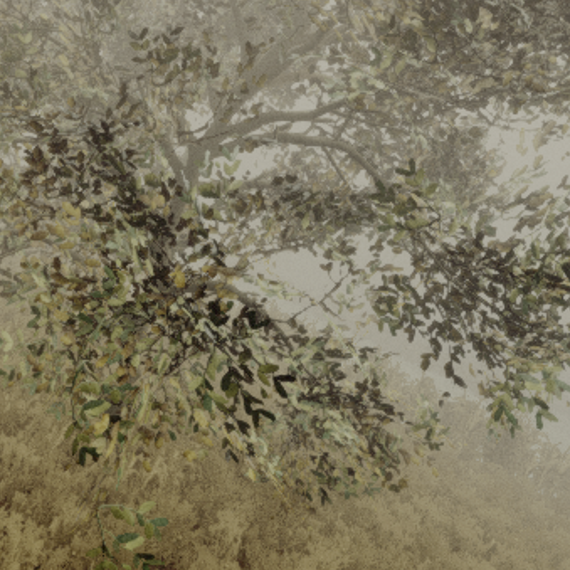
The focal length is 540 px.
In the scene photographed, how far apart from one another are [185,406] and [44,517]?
285 cm

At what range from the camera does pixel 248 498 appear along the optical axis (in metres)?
7.41

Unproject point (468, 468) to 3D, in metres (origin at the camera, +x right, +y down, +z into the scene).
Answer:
(4.69, 4.67, 15.93)

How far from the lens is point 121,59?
9219mm

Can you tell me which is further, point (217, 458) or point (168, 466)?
point (217, 458)

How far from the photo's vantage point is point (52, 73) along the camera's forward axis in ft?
20.4

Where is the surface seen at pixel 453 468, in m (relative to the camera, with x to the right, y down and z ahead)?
(3.84, 4.18, 14.20)

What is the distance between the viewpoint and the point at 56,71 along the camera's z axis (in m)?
6.23

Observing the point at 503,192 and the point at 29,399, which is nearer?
the point at 503,192

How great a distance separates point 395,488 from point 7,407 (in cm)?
478

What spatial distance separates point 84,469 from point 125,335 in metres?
2.97

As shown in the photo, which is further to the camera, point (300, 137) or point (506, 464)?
point (506, 464)

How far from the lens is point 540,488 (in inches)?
722

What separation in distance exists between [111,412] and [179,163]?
3646mm

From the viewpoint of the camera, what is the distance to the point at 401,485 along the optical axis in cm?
716

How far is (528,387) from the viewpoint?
442 centimetres

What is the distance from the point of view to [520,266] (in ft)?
14.9

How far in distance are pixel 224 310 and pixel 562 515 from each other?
14861 mm

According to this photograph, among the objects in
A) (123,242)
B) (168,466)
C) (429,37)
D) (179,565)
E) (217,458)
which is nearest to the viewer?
(123,242)

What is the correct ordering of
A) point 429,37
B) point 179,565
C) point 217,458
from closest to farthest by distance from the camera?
point 429,37, point 179,565, point 217,458

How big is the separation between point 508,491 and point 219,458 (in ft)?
29.6

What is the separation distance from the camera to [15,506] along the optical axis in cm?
559

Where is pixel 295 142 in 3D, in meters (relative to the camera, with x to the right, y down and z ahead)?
(0.11, -1.91, 6.95)
